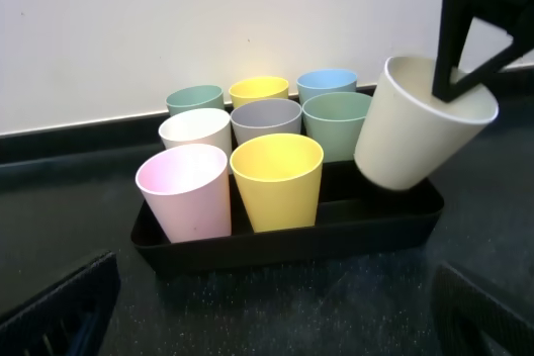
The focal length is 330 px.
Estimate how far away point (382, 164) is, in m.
0.229
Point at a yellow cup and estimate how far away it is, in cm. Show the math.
Location: (276, 160)
Endpoints: (274, 134), (285, 228)
Size in the image = √((285 − 274)² + (228 − 134)²) = 95 px
Actual size ≈ 8.3 cm
Distance = focal length × actual size / size in the image = 330 × 8.3 / 95 = 28.8 cm
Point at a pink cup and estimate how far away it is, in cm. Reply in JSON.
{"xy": [181, 177], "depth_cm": 29.9}
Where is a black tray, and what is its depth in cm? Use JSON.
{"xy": [375, 219], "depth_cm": 25.2}
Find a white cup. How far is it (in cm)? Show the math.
Location: (418, 128)
Endpoints: (371, 104), (458, 149)
Size in the image = √((458 − 371)² + (149 − 104)²) = 98 px
Actual size ≈ 6.2 cm
Distance = focal length × actual size / size in the image = 330 × 6.2 / 98 = 20.9 cm
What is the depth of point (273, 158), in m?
0.294
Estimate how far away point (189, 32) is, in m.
0.428
